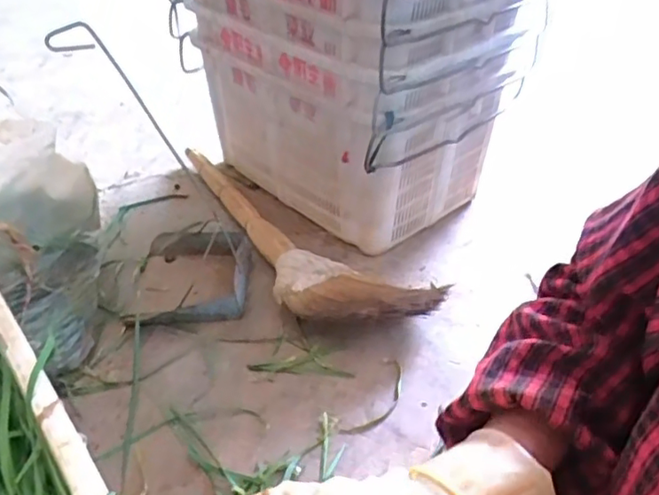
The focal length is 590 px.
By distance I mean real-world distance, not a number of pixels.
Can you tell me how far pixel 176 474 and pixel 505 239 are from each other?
2.947 ft

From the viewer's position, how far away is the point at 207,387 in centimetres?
96.5

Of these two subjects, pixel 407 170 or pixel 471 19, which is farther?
pixel 407 170

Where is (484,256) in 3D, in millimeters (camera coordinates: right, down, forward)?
(342, 21, 1302)

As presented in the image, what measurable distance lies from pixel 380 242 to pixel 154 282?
1.525 feet

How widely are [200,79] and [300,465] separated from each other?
2.893 feet

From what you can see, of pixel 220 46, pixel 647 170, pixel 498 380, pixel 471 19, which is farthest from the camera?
pixel 647 170

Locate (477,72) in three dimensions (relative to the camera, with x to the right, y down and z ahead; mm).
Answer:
(264, -312, 1053)

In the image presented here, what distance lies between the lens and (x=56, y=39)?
806 millimetres

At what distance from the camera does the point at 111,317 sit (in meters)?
1.084

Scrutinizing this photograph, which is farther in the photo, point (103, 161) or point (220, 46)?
point (103, 161)

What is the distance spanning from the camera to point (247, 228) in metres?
1.254

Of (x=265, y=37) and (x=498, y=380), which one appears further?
(x=265, y=37)

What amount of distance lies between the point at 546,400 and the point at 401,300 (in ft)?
2.323

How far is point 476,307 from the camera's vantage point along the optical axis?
110.1 centimetres

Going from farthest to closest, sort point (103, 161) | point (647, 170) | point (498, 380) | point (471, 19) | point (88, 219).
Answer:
point (647, 170), point (103, 161), point (88, 219), point (471, 19), point (498, 380)

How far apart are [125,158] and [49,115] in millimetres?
326

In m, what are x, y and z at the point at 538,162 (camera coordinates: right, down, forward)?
(0.524, -0.212, 1.475)

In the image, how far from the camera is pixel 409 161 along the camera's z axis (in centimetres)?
107.8

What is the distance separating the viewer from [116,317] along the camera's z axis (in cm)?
108.0

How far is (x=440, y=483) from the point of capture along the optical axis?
271 millimetres

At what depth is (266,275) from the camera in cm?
114.1

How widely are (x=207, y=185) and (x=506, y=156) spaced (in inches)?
26.51
